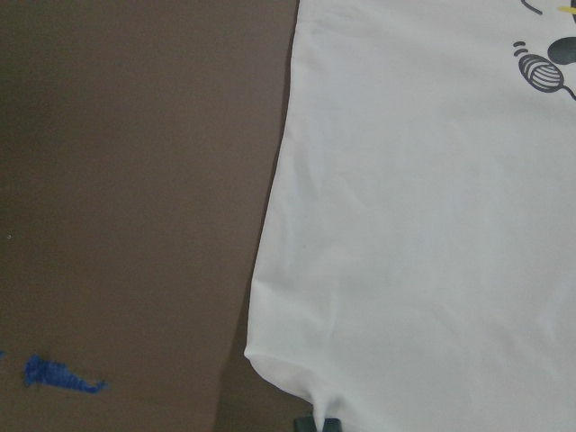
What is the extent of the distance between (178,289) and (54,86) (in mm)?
126

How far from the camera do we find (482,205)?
0.803 feet

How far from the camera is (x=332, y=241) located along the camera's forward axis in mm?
225

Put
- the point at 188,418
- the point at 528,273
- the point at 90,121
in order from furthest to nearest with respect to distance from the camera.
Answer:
1. the point at 528,273
2. the point at 90,121
3. the point at 188,418

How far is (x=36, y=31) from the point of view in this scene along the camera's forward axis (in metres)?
0.225

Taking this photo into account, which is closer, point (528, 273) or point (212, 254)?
point (212, 254)

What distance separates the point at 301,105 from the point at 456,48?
4.39 inches

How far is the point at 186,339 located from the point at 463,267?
153mm

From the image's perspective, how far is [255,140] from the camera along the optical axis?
0.232 metres

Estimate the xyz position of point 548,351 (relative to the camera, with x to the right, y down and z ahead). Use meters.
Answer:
(0.143, 0.073, 0.230)

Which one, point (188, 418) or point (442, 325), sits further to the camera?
point (442, 325)

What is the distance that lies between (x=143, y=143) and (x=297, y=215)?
0.295 ft

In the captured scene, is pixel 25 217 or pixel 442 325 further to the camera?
pixel 442 325

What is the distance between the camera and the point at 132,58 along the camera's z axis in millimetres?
230

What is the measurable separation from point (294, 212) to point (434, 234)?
8.0 cm

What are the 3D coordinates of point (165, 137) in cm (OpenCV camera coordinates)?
(-6.6, -4.3, 22.4)

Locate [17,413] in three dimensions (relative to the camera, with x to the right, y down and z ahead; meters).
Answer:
(-0.122, 0.088, 0.187)

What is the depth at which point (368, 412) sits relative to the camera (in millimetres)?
206

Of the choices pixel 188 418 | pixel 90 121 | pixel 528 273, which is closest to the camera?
pixel 188 418

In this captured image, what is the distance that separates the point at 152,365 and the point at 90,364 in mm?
28

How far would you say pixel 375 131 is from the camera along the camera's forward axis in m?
0.244

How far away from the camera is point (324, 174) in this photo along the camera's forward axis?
0.233 meters

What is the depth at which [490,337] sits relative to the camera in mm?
227
